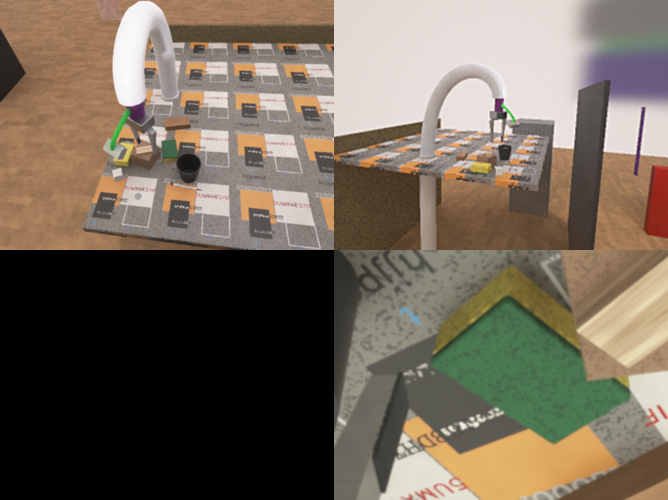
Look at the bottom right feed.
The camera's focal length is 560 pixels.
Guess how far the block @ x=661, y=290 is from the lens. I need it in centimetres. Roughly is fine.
18
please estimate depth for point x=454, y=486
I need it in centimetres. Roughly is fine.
41
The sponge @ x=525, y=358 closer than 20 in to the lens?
Yes.
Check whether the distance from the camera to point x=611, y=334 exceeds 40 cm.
No.
